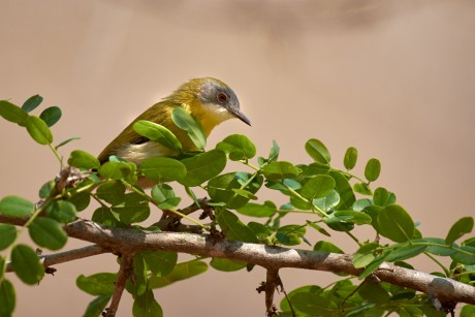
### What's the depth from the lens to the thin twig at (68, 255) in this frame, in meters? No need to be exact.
Somewhere near 0.30 m.

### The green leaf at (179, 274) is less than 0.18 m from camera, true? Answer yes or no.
no

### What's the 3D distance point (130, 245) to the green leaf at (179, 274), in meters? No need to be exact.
0.05 m

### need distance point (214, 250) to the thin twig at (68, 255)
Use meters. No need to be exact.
Roughly 0.05 m in a straight line.

